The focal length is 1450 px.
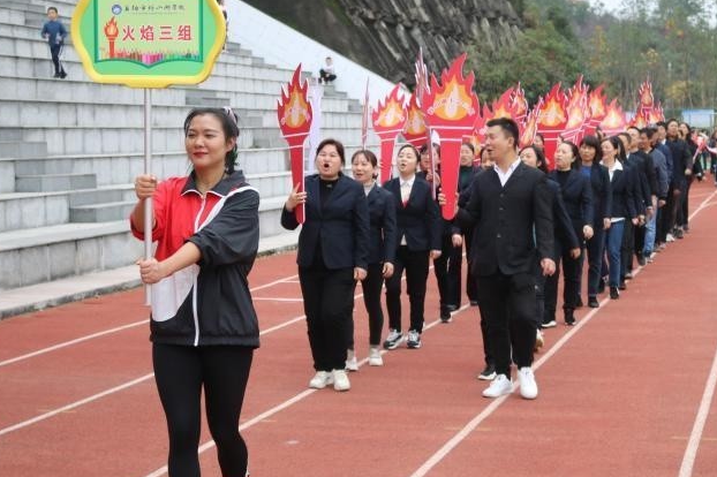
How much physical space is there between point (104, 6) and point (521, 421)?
4090 millimetres

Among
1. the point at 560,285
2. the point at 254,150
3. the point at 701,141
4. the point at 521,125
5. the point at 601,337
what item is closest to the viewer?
the point at 601,337

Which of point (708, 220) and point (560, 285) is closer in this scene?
point (560, 285)

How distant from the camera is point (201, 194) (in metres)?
6.28

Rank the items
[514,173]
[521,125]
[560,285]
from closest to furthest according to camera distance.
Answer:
[514,173] → [560,285] → [521,125]

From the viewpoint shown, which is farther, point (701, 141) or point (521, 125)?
point (701, 141)

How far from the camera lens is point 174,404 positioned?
244 inches

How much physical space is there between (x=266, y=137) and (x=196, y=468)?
24.4m

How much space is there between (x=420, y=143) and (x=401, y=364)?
14.1 feet

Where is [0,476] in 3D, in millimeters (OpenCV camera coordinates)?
(-1967, 1309, 8048)

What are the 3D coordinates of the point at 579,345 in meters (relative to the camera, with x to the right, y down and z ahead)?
(1.97, 0.95, 12.88)

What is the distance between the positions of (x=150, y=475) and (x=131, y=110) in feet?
59.3

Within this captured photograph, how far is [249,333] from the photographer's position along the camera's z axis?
6.29 metres

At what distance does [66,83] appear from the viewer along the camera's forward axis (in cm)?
2534

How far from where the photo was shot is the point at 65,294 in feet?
52.9

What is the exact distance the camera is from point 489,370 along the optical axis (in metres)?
11.0

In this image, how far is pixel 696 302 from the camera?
15815mm

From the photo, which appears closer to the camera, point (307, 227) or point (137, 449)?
point (137, 449)

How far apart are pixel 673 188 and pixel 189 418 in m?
18.2

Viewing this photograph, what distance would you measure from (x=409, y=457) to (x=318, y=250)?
2.49m

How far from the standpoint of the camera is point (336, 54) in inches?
1630

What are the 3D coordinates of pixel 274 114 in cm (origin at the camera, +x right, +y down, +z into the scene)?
(-189, -280, 3288)

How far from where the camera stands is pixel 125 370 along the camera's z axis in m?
11.6
